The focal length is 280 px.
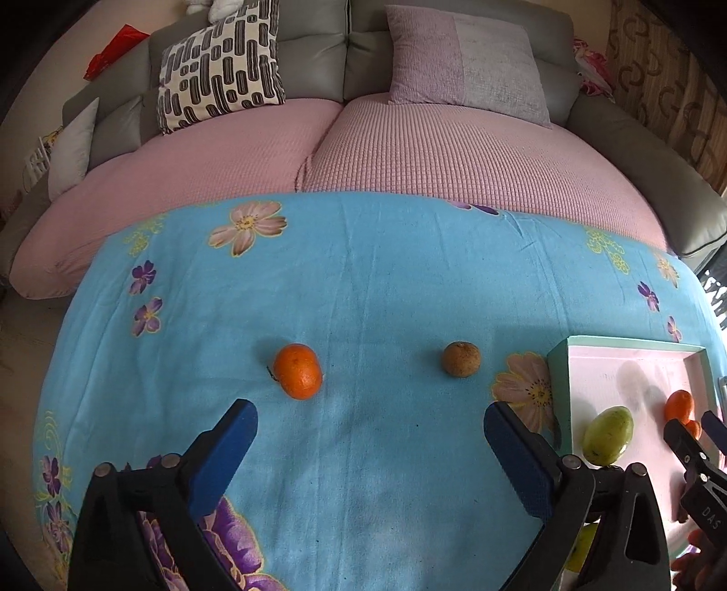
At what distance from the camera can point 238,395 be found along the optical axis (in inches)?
6.97

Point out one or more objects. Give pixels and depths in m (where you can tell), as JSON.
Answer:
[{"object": "black-and-white pillow", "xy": [218, 64]}, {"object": "mandarin", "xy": [298, 371], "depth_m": 0.162}, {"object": "small brown round fruit", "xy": [460, 359], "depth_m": 0.172}, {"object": "mint-rimmed tray", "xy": [558, 387], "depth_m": 0.161}, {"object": "blue flowered cloth", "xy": [364, 282], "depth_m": 0.223}, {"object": "green mango-ish fruit", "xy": [608, 434]}]

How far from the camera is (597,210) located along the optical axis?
30.1 centimetres

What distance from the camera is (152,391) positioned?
6.77 inches

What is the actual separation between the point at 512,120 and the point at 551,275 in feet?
1.509

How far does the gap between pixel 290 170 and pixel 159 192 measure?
23.9cm

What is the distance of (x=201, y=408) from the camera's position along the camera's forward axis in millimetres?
170

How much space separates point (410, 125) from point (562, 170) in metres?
0.275

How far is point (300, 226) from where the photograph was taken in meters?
0.255

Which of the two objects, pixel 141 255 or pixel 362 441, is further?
pixel 141 255

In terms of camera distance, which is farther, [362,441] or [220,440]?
[362,441]

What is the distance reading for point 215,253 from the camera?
24.2 cm

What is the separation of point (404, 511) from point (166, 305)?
25.8 centimetres

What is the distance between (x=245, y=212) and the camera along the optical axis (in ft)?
0.886

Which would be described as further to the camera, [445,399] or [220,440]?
[445,399]

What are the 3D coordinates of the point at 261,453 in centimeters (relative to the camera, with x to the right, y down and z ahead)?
(-6.9, 8.6, 15.7)

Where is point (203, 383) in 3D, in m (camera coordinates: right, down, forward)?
(-0.124, 0.047, 0.179)

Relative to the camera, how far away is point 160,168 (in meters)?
0.377
